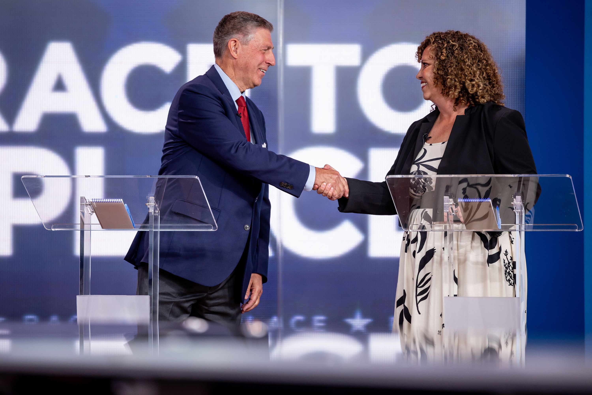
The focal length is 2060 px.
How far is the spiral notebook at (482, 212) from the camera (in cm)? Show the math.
Edges: (458, 199), (500, 228)
Real size ~ 18.9 cm
Apparent size = sqrt((500 - 458)**2 + (228 - 199)**2) = 51 px
Depth = focal length * real size / apparent size = 2060 * 18.9 / 51 = 763.4 cm
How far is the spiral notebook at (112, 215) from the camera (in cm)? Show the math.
Edges: (91, 199), (134, 227)
Real size ~ 19.0 cm
Apparent size = sqrt((134 - 91)**2 + (227 - 199)**2) = 51 px
Depth = focal length * real size / apparent size = 2060 * 19.0 / 51 = 767.5 cm
